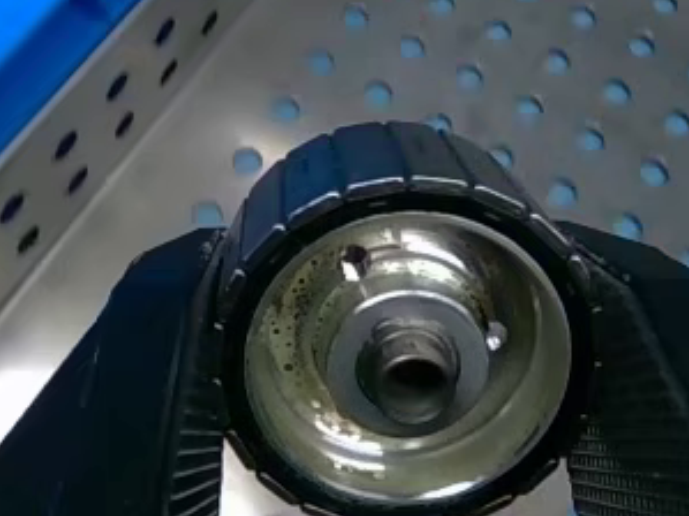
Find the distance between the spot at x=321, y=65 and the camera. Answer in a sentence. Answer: The camera is 25.6 cm from the spot at x=321, y=65.
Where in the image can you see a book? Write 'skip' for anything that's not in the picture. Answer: skip
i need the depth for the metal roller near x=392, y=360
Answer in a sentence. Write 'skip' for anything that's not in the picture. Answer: Its depth is about 8.5 cm.
